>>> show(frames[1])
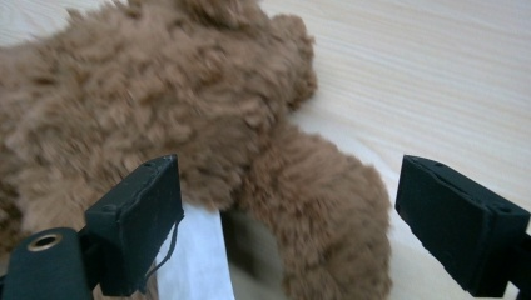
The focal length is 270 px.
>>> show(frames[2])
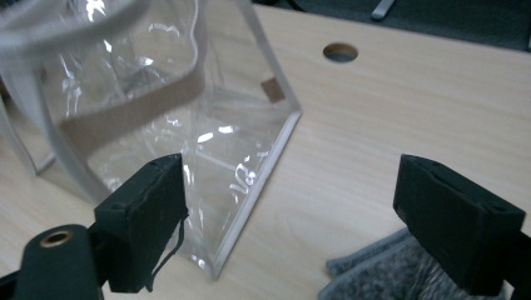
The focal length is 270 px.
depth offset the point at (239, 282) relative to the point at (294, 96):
-4.7 inches.
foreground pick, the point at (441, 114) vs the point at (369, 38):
The point at (441, 114).
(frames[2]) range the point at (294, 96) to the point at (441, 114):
6.7 inches.
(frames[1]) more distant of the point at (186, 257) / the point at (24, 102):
The point at (24, 102).
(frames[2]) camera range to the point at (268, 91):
13.9 inches.
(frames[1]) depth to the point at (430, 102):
9.8 inches.
